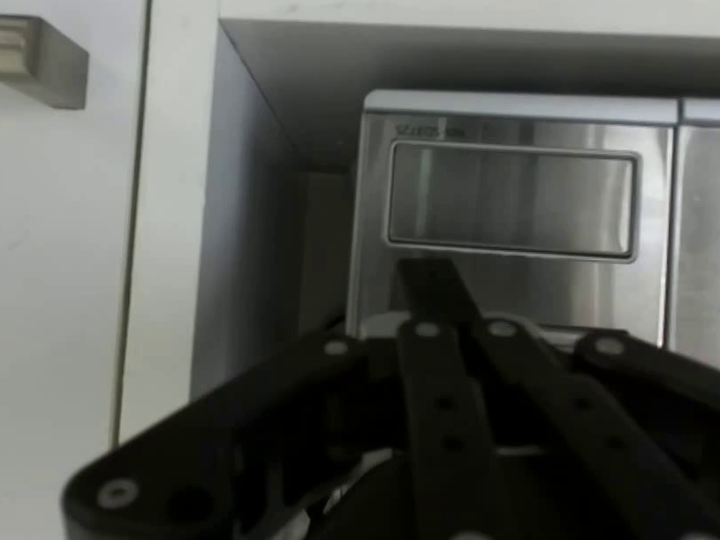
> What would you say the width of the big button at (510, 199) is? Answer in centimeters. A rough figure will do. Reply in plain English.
The true width of the big button at (510, 199) is 3cm.
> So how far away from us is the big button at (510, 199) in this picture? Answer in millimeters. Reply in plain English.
The distance from the camera to the big button at (510, 199) is 183mm.
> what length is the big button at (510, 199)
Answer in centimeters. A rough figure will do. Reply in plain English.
The physical length of the big button at (510, 199) comes to roughly 7cm.
